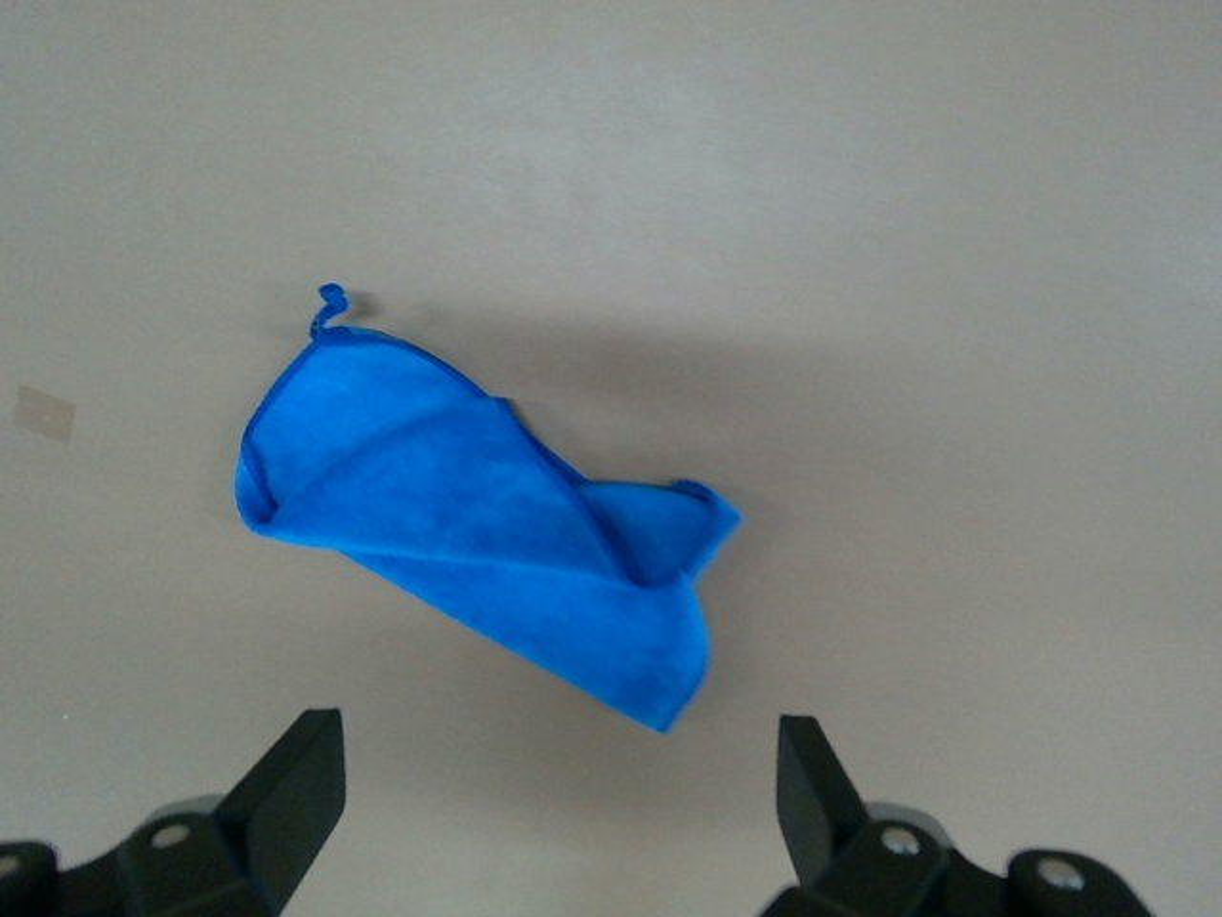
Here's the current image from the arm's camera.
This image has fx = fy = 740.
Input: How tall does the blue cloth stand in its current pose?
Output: I'd say 16 millimeters.
